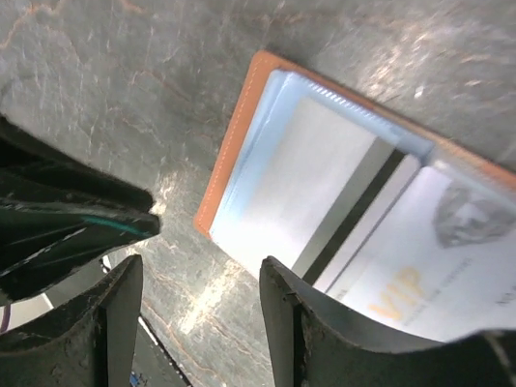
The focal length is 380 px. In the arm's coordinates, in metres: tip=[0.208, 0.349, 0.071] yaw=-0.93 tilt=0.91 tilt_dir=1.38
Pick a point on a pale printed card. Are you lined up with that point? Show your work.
Pale printed card: pixel (439, 277)
Where the gripper would land if lowered vertically: (266, 234)
Offset right in the picture ≈ 0.074 m
Offset up in the picture ≈ -0.003 m
Picture right, in the arm's axes = (cos(yaw), sin(yaw)) = (cos(-0.93), sin(-0.93)) = (0.598, -0.802)
Picture up, in the arm's axes = (-sin(yaw), cos(yaw)) = (0.802, 0.598)
Move = offset right · picture right + offset up · picture up = 0.074 · (0.598, -0.802) + (-0.003) · (0.802, 0.598) = (0.042, -0.061) m
Goal = tip + move = (0.208, 0.349) + (0.042, -0.061) = (0.250, 0.288) m
Distance to move = √(0.042² + (-0.061)²) = 0.074 m
Lined up (within 0.02 m)? 0.074 ≥ 0.02, so no
